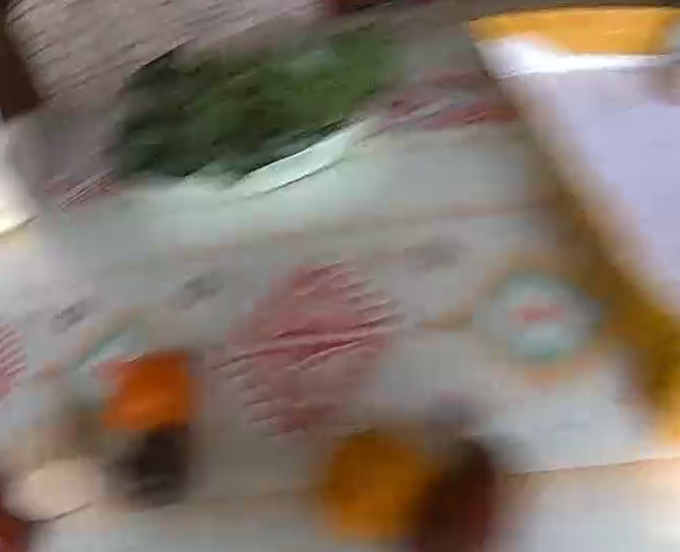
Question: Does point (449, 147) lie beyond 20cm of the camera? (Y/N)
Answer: Y

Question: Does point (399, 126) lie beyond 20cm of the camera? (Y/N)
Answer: Y

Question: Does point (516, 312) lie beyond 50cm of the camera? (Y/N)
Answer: N

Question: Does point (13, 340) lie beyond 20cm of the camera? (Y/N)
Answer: Y

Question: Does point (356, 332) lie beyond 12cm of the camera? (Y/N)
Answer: Y

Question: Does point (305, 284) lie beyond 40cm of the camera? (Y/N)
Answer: N

